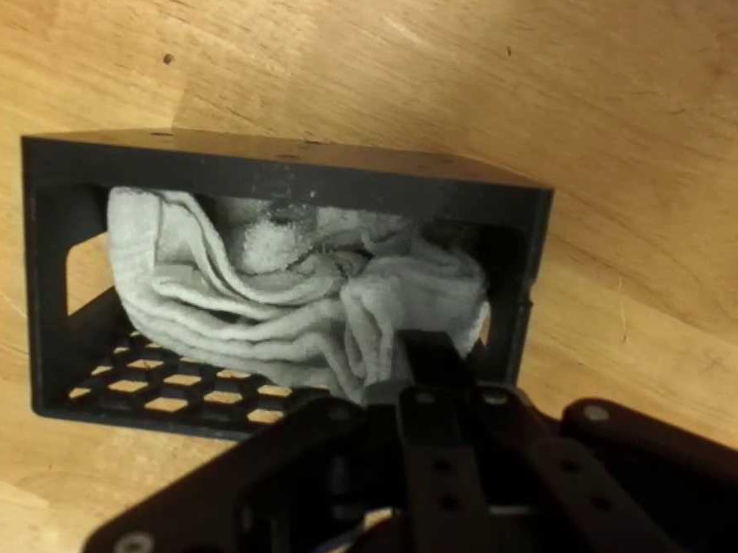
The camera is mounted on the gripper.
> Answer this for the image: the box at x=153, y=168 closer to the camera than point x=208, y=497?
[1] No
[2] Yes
[1] No
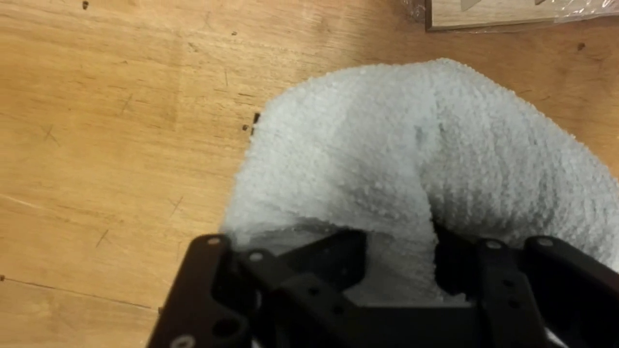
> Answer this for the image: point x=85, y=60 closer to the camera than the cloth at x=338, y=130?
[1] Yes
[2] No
[2] No
